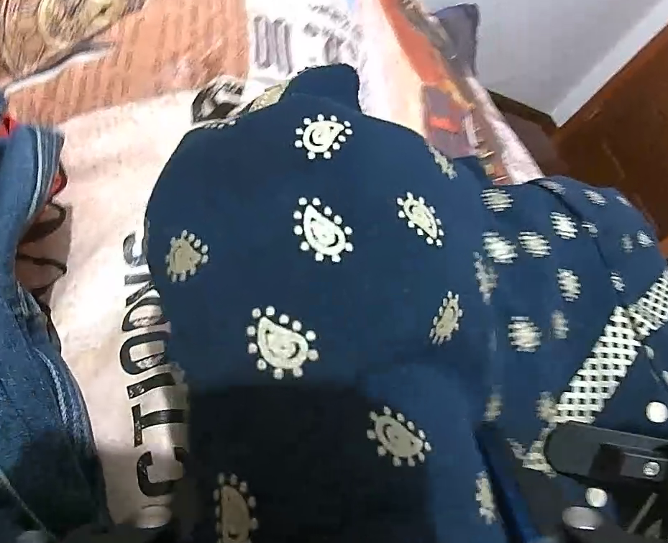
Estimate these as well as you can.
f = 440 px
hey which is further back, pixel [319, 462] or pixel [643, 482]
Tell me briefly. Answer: It's pixel [643, 482].
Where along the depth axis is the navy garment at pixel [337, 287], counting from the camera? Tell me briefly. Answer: 89 mm.
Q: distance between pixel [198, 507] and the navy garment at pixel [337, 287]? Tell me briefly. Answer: Roughly 53 mm in a straight line.
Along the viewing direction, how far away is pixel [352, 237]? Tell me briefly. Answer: Looks like 92 mm.
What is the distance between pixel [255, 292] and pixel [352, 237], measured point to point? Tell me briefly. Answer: About 23 mm, straight-line.
